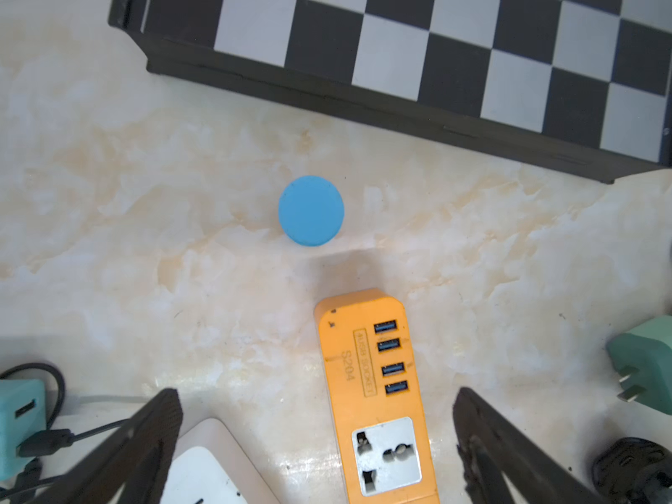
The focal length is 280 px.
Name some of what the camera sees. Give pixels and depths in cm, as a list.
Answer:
- blue cylinder (311, 211): 12.4 cm

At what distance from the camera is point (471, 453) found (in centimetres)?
9.0

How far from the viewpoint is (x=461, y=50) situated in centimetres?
15.5

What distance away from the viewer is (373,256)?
187mm

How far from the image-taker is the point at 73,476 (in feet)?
0.193

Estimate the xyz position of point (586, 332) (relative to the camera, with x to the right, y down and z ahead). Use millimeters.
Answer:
(172, 51, 208)

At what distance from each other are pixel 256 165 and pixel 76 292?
0.130 metres

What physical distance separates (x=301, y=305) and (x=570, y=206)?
0.642 feet

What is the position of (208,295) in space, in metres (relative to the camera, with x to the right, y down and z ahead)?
(-0.080, 0.025, 0.172)

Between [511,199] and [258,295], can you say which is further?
[511,199]

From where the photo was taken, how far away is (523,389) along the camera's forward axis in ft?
0.661

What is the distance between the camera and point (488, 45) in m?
0.157

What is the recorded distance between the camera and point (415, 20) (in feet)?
0.495

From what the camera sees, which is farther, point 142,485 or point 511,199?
point 511,199

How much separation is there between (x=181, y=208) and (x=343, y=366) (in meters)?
0.131

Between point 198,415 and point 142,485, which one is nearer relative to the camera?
point 142,485

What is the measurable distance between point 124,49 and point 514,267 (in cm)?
28.4

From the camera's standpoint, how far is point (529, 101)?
160 millimetres
